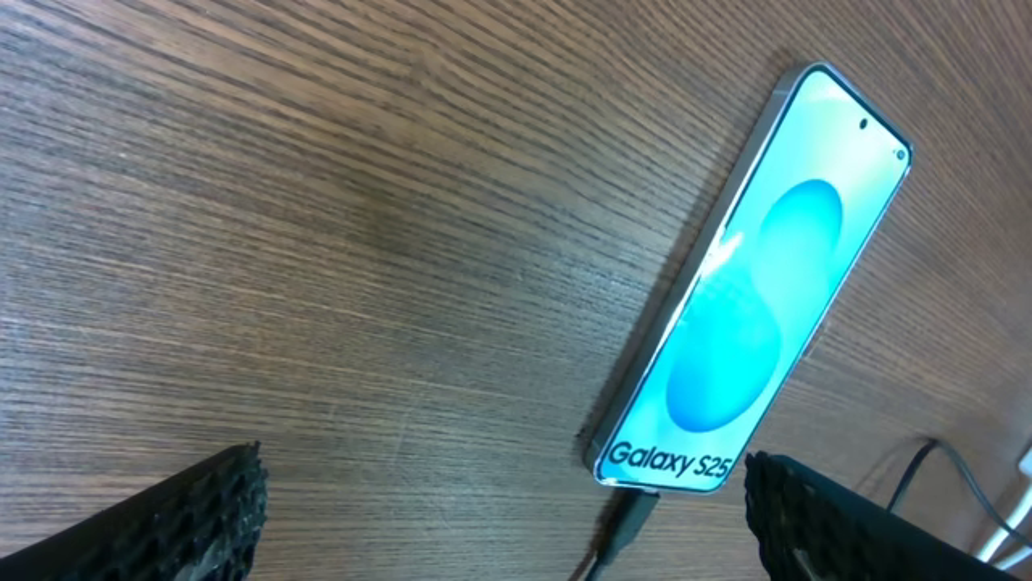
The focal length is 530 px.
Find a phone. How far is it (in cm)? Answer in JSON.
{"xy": [823, 167], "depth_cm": 16.3}
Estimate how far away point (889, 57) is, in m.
0.170
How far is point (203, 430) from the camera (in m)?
0.119
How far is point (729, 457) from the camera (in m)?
0.200
